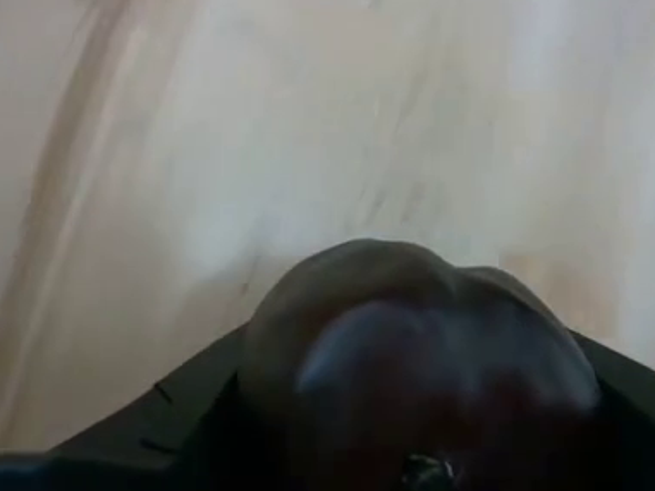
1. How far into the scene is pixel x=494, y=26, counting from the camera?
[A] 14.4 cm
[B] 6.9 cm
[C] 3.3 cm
A
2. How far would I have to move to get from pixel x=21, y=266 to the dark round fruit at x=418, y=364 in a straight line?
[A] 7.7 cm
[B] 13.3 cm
A
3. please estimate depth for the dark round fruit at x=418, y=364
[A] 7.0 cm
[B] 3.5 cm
A
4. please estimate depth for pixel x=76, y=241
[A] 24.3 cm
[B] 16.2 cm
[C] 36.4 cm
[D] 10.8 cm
D
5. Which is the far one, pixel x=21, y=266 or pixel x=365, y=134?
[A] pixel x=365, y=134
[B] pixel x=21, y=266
A
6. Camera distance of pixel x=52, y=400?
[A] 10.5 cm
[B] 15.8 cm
A
